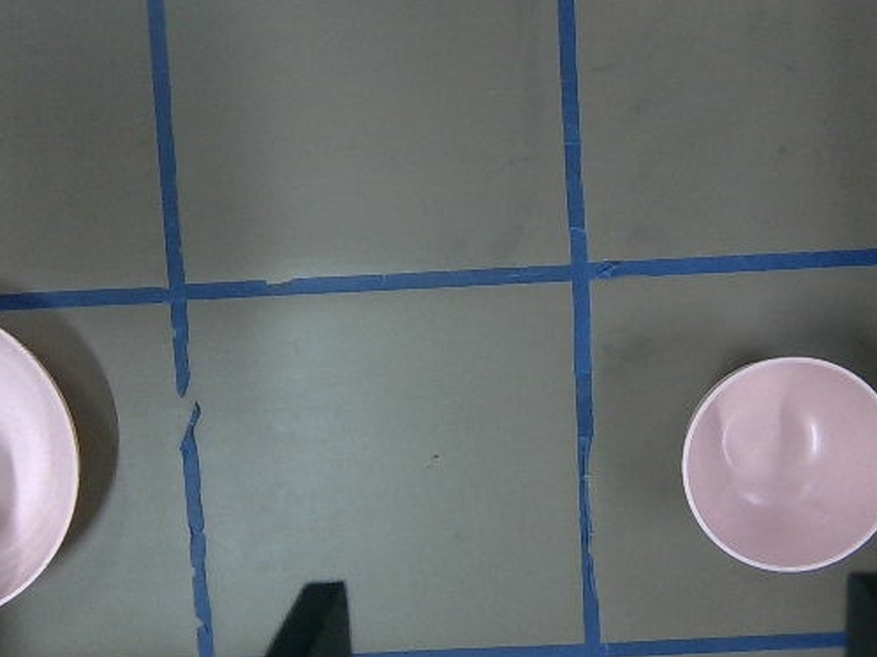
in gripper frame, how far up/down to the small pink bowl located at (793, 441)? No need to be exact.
Go 0.06 meters down.
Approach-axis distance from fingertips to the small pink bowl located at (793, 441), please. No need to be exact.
That'd be 0.34 meters.
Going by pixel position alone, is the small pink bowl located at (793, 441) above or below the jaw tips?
The small pink bowl located at (793, 441) appears above the jaw tips in the picture.
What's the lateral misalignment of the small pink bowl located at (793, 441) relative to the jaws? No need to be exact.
0.14 meters right, approximately.
